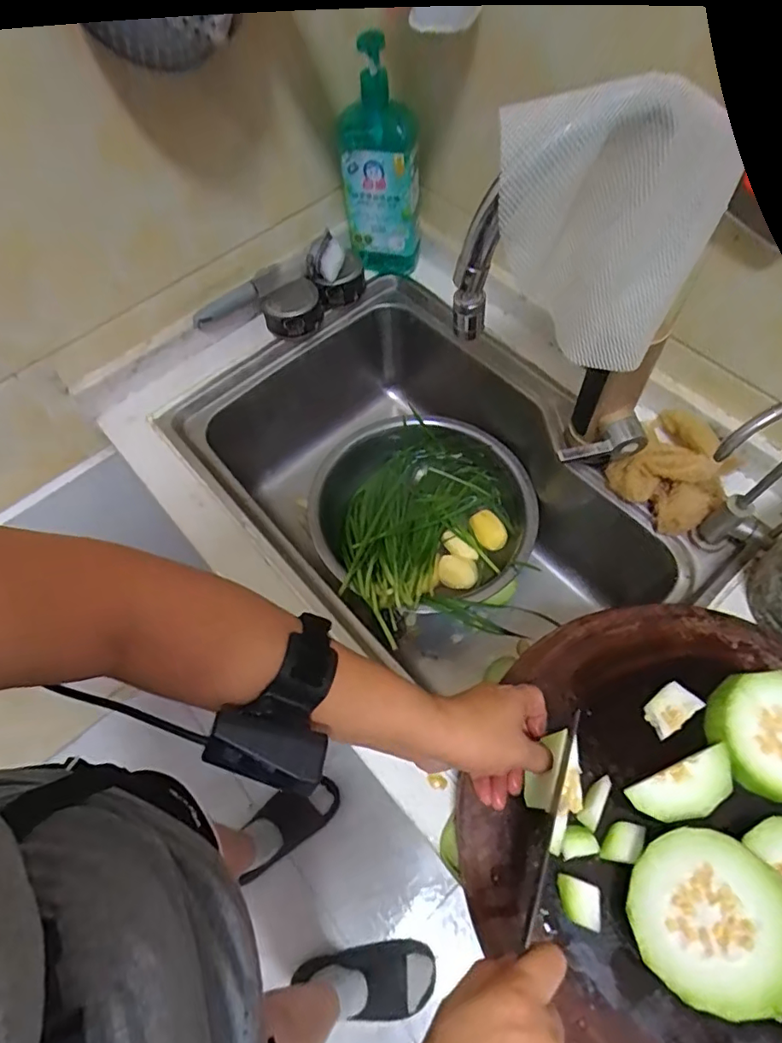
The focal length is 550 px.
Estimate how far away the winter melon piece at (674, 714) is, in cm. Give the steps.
Edges: (660, 741), (703, 701)
Physical span ≈ 5.1 cm
Span in the image = √((703 − 660)² + (741 − 701)²) = 59 px
Depth = focal length × physical span ÷ span in the image = 550 × 5.1 ÷ 59 = 47.5 cm
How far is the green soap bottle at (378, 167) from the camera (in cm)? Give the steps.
Edges: (373, 29), (382, 275)
Physical span ≈ 33.7 cm
Span in the image = √((382 − 373)² + (275 − 29)²) = 246 px
Depth = focal length × physical span ÷ span in the image = 550 × 33.7 ÷ 246 = 75.3 cm
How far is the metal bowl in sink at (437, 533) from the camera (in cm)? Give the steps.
Edges: (399, 419), (397, 647)
Physical span ≈ 33.6 cm
Span in the image = √((399 − 397)² + (647 − 419)²) = 228 px
Depth = focal length × physical span ÷ span in the image = 550 × 33.6 ÷ 228 = 81.1 cm
